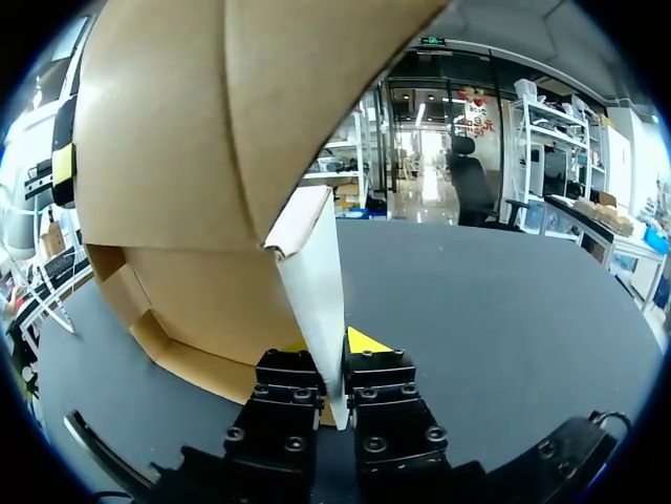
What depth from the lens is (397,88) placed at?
9.152ft

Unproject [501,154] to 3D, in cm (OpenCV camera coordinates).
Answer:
(216.3, -128.4, 210.8)

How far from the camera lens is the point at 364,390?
0.064 m

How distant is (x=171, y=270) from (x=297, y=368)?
96 mm

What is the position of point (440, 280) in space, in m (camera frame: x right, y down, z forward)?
(0.128, 0.035, 0.251)

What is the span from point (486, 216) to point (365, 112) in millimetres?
1866

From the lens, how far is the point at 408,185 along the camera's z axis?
3.426 meters

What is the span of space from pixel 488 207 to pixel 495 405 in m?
1.599

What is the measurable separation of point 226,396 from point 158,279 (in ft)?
0.321

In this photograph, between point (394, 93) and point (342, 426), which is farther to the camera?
point (394, 93)

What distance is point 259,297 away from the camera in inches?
4.10

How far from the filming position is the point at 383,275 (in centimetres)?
27.4

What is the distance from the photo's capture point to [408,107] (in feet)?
9.481

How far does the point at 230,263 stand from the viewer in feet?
0.316

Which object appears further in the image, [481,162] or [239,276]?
[481,162]

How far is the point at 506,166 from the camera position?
2.108m
